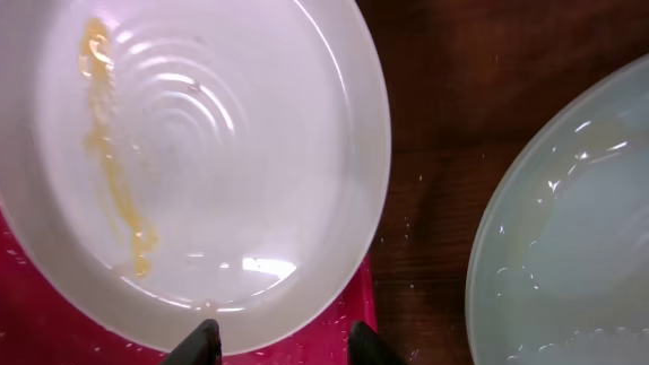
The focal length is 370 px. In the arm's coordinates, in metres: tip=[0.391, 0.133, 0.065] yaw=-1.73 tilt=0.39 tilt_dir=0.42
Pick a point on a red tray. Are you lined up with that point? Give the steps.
Red tray: pixel (19, 352)
Spot straight below the gripper: (313, 275)
Error right in the image: about -0.178 m
Error up in the image: about -0.068 m
Image right, in the arm's axes = (cos(yaw), sin(yaw)) = (cos(-1.73), sin(-1.73)) = (-0.159, -0.987)
Image up, in the arm's axes = (-sin(yaw), cos(yaw)) = (0.987, -0.159)
Move = error right * image right + error up * image up = -0.178 * (-0.159, -0.987) + (-0.068) * (0.987, -0.159) = (-0.039, 0.186) m
Goal = tip + move = (0.391, 0.133) + (-0.039, 0.186) = (0.352, 0.319) m
Distance to move = sqrt((-0.039)^2 + 0.186^2) = 0.190 m
Lined up (within 0.02 m)? 0.190 >= 0.02, so no
